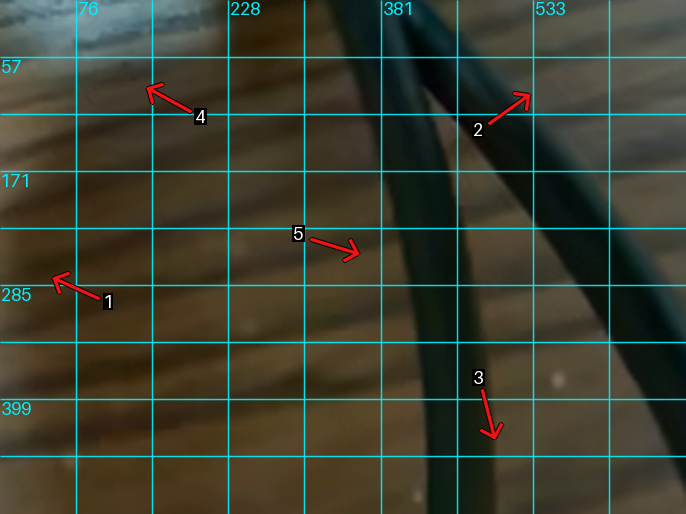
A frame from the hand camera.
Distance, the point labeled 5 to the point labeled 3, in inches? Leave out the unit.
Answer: 0.7
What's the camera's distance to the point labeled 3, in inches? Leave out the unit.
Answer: 3.2
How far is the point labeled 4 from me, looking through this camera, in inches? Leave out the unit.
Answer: 3.5
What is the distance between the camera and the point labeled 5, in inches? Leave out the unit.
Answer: 3.3
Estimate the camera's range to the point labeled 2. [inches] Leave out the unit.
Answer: 3.7
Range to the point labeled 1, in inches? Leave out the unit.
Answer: 3.1
